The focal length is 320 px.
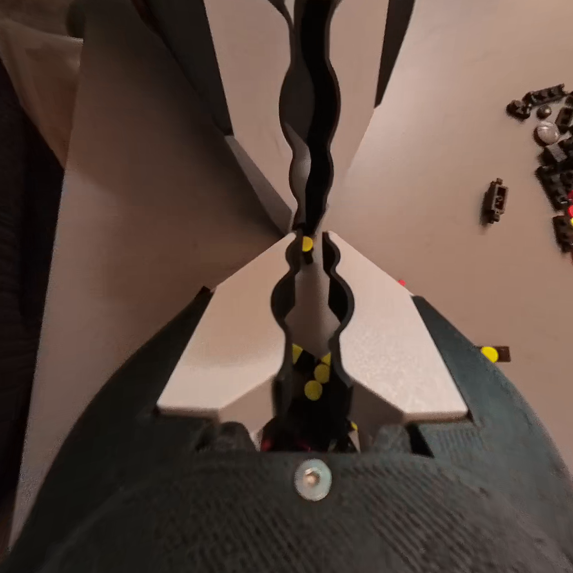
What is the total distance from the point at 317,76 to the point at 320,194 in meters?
0.046

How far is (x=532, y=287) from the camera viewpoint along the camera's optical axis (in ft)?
0.555

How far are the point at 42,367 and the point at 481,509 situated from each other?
0.574 feet

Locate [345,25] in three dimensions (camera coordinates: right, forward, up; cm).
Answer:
(2.0, 9.7, 8.8)

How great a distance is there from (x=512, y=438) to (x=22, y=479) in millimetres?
186

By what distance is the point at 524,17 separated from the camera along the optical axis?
0.603 feet

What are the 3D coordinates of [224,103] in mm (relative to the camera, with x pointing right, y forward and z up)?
(-19, 99, 60)

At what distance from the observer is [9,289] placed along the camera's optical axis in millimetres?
149

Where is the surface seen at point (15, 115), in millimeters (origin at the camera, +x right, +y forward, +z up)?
(-132, 161, 85)

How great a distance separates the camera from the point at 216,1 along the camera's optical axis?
82 millimetres

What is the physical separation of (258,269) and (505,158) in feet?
0.571

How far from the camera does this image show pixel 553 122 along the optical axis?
0.586 feet

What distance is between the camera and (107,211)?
0.163 metres

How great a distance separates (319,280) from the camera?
0.165 metres

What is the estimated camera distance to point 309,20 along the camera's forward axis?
0.332ft

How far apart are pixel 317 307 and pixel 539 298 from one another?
0.421 feet

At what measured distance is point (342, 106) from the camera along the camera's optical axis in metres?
0.114

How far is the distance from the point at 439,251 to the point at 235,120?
0.417ft
